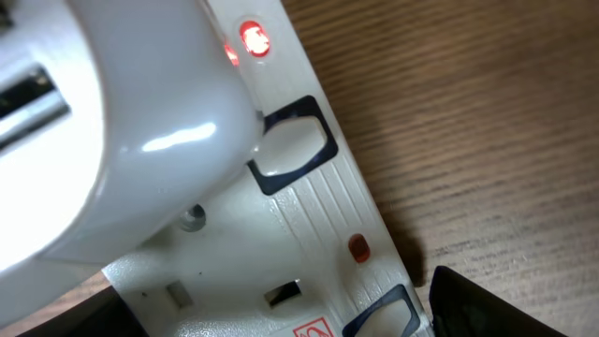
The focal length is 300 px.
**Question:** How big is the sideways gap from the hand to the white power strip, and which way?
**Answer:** 0.8 centimeters to the left

